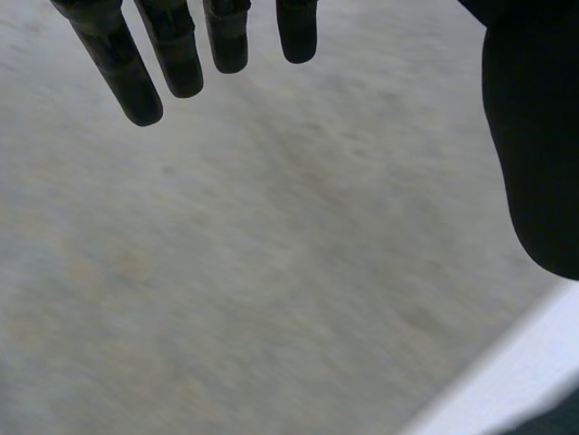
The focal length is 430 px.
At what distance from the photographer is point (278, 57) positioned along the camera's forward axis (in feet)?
2.14

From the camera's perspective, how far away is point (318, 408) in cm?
57.6

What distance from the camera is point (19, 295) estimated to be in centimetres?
56.2

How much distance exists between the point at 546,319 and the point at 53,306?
0.67 meters

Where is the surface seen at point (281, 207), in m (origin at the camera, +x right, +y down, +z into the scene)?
(-0.010, -0.015, 0.616)

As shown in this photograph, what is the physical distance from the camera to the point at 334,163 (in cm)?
63.5

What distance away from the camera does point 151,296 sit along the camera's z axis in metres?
0.58

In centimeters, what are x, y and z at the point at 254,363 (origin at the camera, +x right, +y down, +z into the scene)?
(-4.6, 19.6, 57.7)

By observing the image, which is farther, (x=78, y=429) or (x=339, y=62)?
(x=339, y=62)

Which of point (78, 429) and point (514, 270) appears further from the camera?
point (514, 270)

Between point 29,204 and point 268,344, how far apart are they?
370mm

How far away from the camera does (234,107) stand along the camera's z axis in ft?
2.08

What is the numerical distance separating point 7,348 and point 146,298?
0.577 feet

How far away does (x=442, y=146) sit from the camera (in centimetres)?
65.9

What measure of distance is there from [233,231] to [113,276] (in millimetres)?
168

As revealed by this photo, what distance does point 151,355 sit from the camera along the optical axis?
1.857ft

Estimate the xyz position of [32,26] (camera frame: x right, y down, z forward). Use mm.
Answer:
(-370, -275, 621)

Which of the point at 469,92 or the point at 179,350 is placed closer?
the point at 179,350

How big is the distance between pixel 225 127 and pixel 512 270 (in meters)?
0.48

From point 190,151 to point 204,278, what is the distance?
182 millimetres

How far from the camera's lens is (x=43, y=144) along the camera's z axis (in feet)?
1.96
